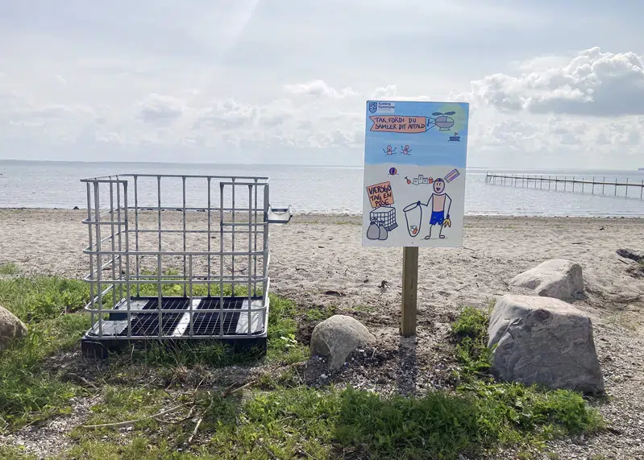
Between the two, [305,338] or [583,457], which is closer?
[583,457]

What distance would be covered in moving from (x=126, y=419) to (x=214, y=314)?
1.98m

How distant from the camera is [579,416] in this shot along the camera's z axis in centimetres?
396

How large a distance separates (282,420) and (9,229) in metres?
12.1

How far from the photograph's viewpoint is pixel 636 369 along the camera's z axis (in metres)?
4.94

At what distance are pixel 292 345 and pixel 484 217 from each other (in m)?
18.6

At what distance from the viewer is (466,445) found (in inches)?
143

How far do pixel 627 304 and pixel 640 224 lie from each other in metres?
15.3

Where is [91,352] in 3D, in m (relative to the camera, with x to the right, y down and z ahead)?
(-2.10, 1.12, 4.72)

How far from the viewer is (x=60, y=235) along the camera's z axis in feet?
39.1

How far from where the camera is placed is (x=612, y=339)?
5.63m

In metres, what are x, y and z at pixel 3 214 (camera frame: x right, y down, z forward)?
(-11.39, -0.55, 18.53)

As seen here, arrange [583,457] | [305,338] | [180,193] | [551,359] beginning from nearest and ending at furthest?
[583,457] → [551,359] → [305,338] → [180,193]

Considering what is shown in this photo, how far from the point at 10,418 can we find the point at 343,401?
248cm

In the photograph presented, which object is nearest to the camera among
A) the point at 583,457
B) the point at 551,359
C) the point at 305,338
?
the point at 583,457

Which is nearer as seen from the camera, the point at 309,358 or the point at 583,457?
the point at 583,457

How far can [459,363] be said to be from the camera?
4.84 metres

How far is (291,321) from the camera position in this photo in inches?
227

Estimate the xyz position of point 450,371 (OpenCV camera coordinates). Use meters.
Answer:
(1.16, 1.29, 4.70)

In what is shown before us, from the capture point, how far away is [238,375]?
14.9ft

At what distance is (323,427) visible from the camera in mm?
3754

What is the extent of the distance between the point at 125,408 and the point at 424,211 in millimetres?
3208
